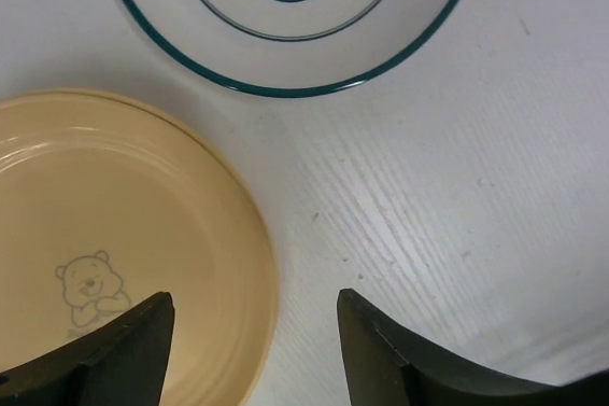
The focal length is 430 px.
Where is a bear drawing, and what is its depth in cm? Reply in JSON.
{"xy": [85, 274], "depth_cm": 23.3}
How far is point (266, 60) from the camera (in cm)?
21.2
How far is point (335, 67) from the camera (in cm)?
21.7
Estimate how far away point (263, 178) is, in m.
0.231
